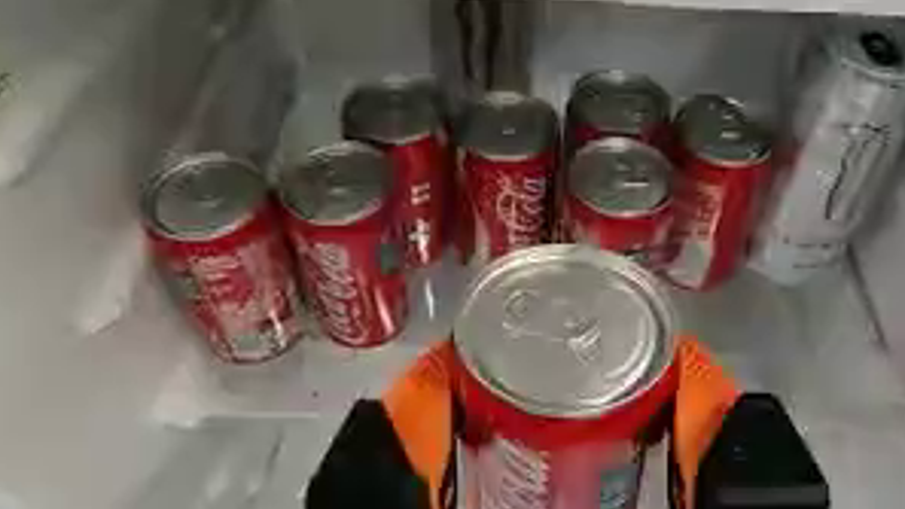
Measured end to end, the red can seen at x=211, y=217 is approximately 4.2 inches.
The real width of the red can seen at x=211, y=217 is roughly 2.2 inches.
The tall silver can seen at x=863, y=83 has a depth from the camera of 13.3 inches.
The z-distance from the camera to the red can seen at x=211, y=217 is 12.5 inches.
